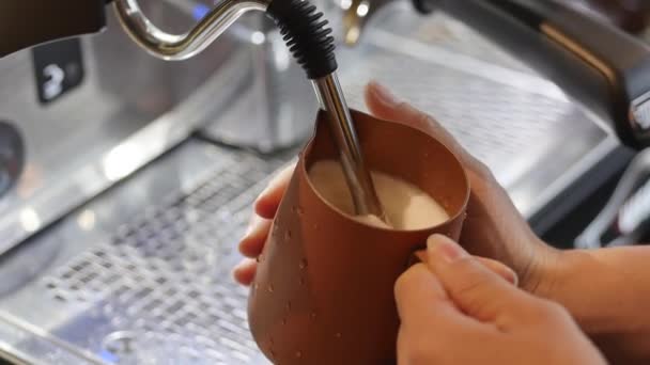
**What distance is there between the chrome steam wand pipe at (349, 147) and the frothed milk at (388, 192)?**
4.0 cm

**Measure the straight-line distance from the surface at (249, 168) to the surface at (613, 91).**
29.9 cm

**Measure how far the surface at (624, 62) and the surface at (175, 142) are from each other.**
35.9 cm

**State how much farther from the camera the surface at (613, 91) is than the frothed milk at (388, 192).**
14.7 cm

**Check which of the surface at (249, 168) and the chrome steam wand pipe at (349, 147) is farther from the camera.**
The surface at (249, 168)

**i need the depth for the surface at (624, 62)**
89.6 cm

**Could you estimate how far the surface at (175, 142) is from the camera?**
109.4 cm

